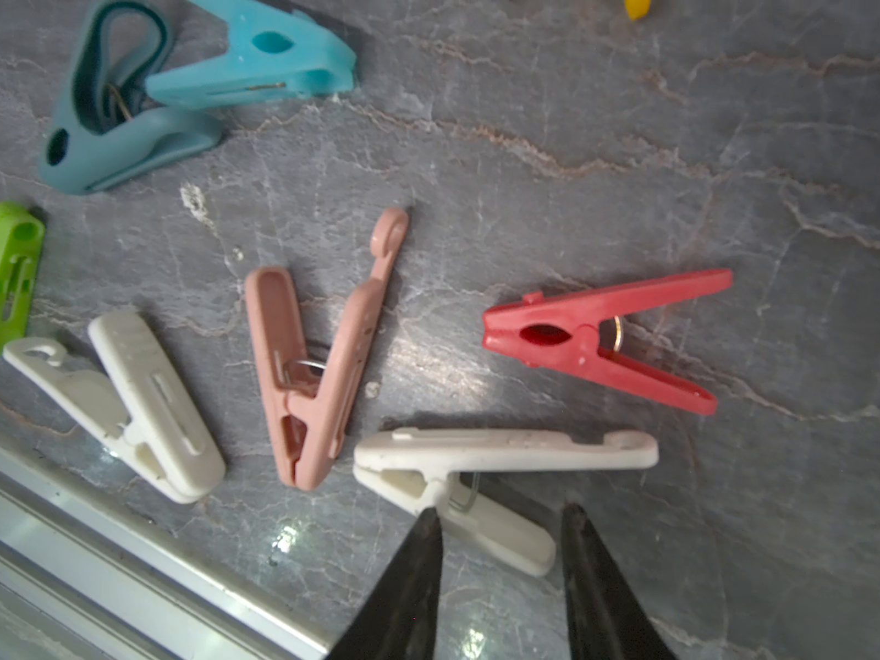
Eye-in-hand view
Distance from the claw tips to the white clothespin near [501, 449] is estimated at 2 cm.
